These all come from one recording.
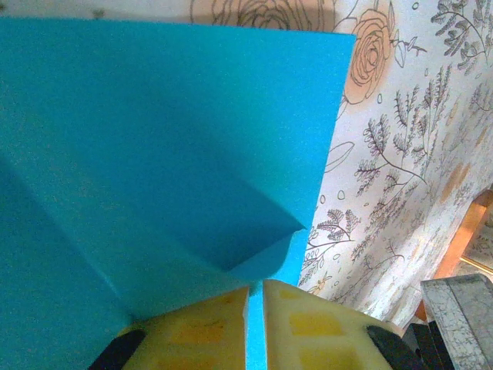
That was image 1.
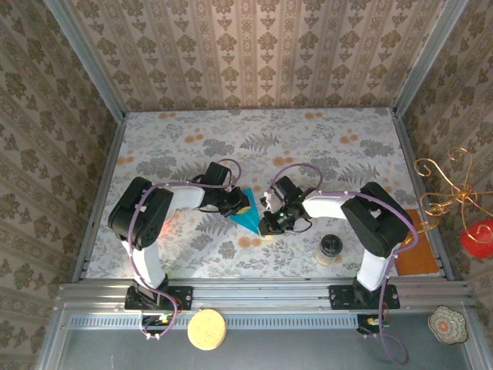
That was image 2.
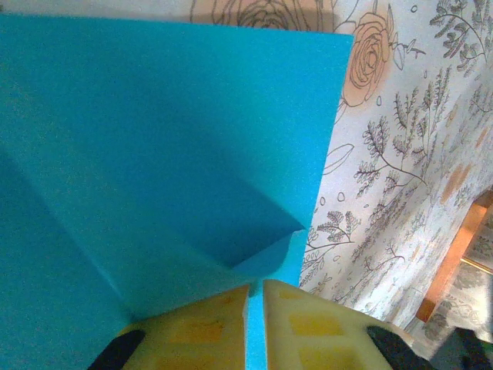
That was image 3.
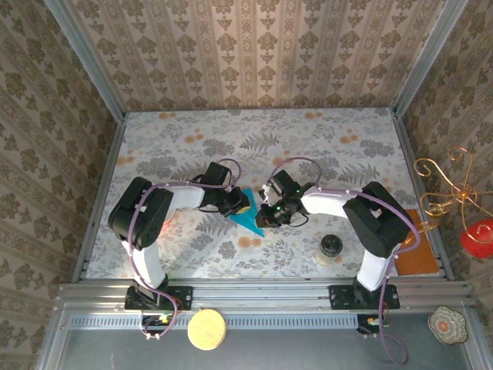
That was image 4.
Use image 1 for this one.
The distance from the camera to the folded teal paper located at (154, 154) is 58 mm.
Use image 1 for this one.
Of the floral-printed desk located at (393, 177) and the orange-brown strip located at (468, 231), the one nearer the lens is the floral-printed desk.
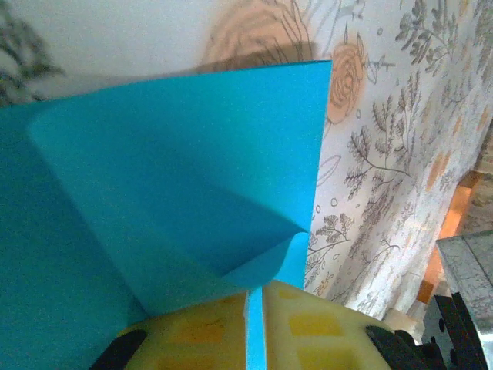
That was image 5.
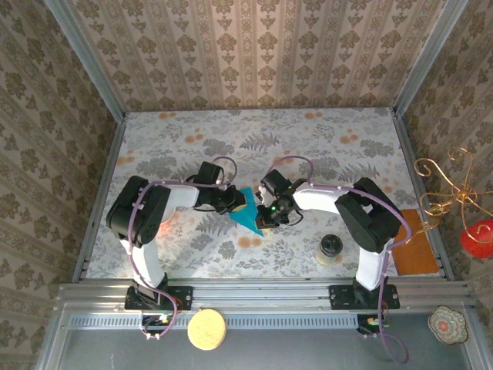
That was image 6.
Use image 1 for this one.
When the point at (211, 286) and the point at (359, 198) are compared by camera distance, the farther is the point at (359, 198).
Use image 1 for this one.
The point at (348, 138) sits 101 mm from the camera.
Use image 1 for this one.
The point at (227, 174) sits 73 mm from the camera.
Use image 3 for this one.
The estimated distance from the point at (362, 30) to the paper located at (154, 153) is 67 mm.
